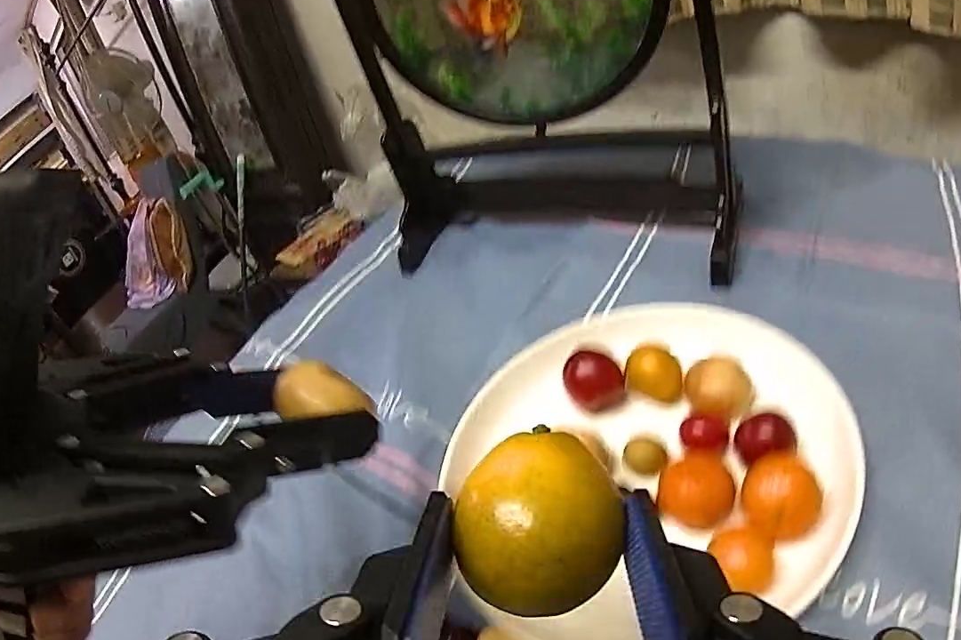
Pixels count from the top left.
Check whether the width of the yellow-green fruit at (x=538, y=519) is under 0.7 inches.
No
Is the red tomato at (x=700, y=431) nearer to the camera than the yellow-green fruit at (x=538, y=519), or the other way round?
The yellow-green fruit
